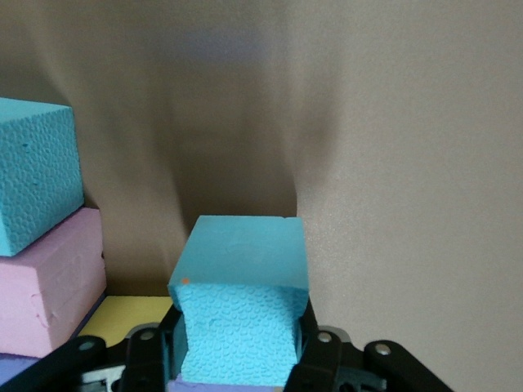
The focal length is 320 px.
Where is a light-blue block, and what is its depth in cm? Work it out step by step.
Location: (41, 177)
Edges: (42, 103), (42, 234)
Size in pixels = 234 - 103 = 131 px
True size ~ 6.8 cm
Distance from the camera = focal length * true size / size in pixels = 320 * 6.8 / 131 = 16.6 cm
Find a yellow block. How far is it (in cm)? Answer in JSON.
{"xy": [118, 314], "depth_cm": 20.7}
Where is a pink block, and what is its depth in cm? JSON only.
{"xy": [51, 283], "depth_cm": 15.7}
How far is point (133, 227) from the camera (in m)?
0.200
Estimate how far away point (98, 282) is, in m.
0.207
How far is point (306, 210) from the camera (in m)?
0.190
